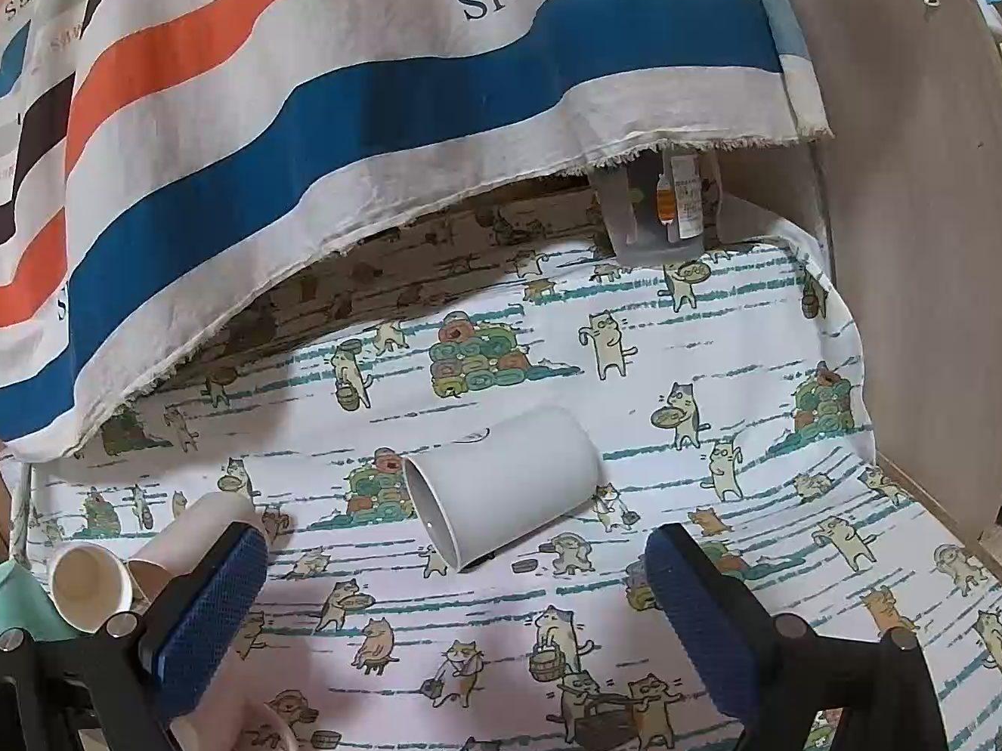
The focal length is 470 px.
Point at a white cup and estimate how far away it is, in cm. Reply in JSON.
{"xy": [480, 495], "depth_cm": 26.1}
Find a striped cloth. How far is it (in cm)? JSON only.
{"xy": [165, 96], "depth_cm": 23.2}
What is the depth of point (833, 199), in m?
0.240
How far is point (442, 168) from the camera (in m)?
0.283
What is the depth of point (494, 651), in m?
0.216
